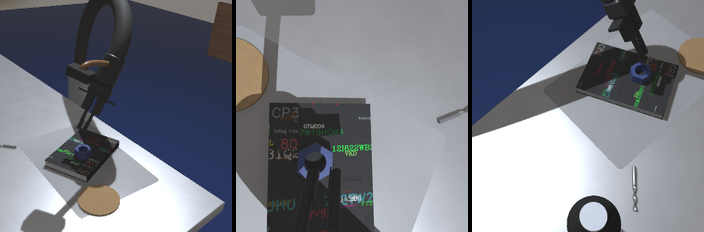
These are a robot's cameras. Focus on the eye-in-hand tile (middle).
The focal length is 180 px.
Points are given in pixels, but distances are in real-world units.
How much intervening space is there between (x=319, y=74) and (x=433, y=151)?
202mm

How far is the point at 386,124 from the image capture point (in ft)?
0.87

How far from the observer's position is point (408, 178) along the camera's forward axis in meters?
0.27

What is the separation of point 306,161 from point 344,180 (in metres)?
0.05

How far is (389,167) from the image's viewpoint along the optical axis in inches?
10.24

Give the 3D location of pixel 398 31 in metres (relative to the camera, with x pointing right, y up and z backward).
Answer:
(0.072, 0.132, -0.285)

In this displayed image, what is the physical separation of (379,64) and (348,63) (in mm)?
48

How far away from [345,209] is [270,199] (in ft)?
0.29

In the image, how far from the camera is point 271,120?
0.709 feet

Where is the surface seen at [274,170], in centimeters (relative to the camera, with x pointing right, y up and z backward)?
(-9.1, -6.4, -21.2)

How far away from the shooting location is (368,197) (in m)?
0.23

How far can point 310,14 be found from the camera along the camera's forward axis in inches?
10.18

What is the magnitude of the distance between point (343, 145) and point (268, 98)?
11.6 centimetres

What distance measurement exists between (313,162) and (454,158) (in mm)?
214

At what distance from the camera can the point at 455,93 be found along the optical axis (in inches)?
11.65

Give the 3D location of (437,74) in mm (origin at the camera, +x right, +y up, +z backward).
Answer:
(137, 65, -292)

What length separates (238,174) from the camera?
0.719 feet

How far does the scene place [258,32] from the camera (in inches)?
9.49
